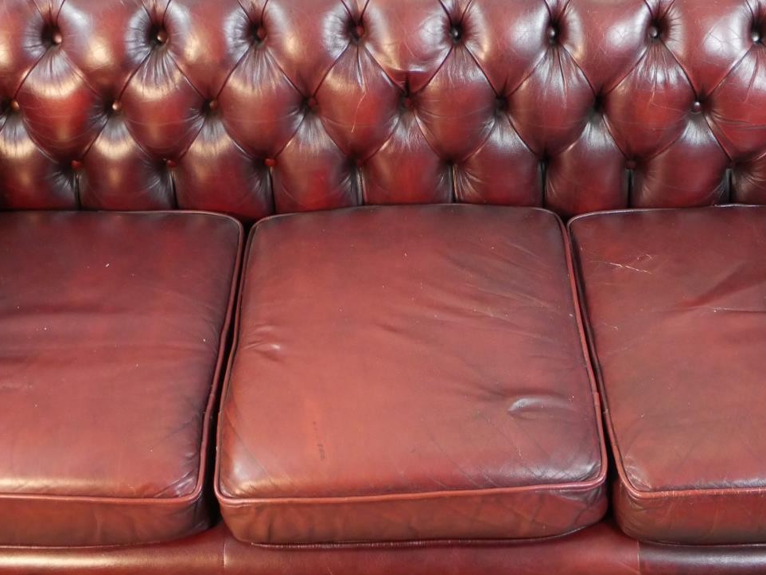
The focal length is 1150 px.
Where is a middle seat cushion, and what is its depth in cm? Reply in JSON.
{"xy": [410, 380], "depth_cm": 156.8}
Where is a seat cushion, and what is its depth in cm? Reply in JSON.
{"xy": [38, 385], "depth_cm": 157.3}
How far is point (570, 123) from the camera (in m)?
1.810
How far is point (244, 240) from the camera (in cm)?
187.0
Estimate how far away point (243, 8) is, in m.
1.774
